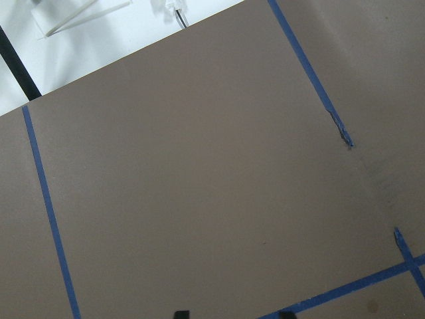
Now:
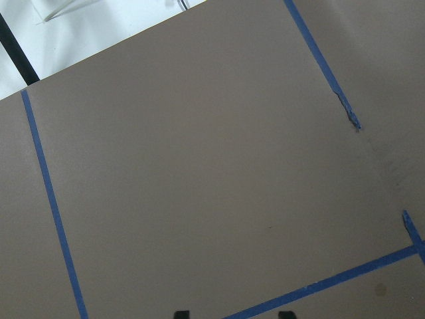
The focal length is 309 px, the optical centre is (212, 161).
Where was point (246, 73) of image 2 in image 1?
[241, 91]
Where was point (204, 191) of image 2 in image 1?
[200, 207]
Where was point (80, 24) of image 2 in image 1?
[80, 40]
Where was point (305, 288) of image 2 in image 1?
[299, 304]
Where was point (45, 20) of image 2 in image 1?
[46, 35]
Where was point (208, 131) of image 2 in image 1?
[204, 147]
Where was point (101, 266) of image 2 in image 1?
[98, 280]
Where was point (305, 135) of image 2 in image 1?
[299, 152]
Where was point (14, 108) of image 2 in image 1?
[14, 124]
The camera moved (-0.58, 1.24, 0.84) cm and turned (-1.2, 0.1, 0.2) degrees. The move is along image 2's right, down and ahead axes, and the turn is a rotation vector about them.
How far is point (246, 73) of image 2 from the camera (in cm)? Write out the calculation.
Same point in image 1: (241, 91)
Lens distortion: small
With the camera's turn undone = (241, 91) rotated by (1.2, -0.1, -0.2) degrees = (240, 84)
Parallax in y = 84 - 73 = 11 px
Pixels from centre = 84 - 161 = -77 px
Depth = (focal length × move down - pixels from centre × move ahead) / parallax = (309 × 1.24 - (-77) × 0.84) / 11 = (383.16 - (-64.68)) / 11 = 447.84 / 11 = 40.7 cm
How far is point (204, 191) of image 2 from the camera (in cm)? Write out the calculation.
Same point in image 1: (200, 207)
Lens distortion: small
With the camera's turn undone = (200, 207) rotated by (1.2, -0.1, -0.2) degrees = (200, 200)
Parallax in y = 200 - 191 = 9 px, too small to triangulate
Depth by eye ≈ 39.1 cm
